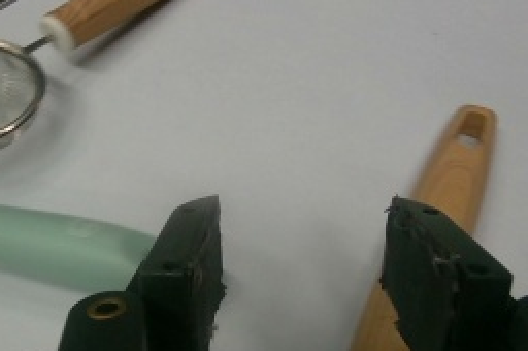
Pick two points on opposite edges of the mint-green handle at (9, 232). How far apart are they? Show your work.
True size ≈ 2.3 cm
Opposite edges: (2, 270), (14, 209)
Size in the image = √((14 − 2)² + (270 − 209)²) = 62 px
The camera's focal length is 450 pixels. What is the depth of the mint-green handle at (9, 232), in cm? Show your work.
Distance from the camera = focal length × true size ÷ size in the image = 450 × 2.3 ÷ 62 = 16.7 cm
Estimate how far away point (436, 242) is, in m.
0.079
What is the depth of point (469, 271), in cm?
7.0
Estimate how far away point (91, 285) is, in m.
0.154
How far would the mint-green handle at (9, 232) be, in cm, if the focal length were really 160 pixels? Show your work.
Distance from the camera = focal length × true size ÷ size in the image = 160 × 2.3 ÷ 62 = 5.9 cm
